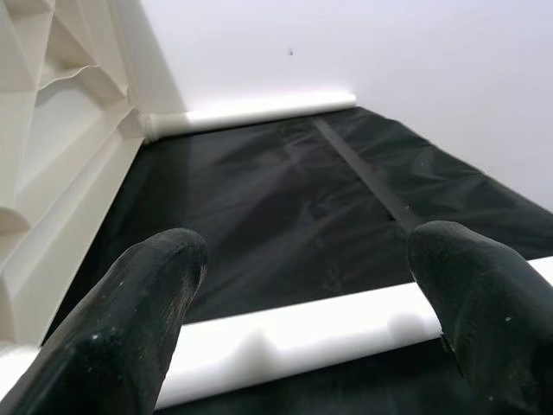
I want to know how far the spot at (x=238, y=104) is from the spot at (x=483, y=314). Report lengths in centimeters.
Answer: approx. 56.8 cm
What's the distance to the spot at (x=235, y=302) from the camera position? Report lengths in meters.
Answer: approx. 0.256 m
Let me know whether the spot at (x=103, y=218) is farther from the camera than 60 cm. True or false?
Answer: false
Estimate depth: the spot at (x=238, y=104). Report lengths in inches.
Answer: approx. 23.4 in
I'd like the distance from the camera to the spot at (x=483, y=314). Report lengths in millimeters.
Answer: approx. 68 mm
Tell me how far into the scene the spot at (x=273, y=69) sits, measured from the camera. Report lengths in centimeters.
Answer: approx. 56.2 cm
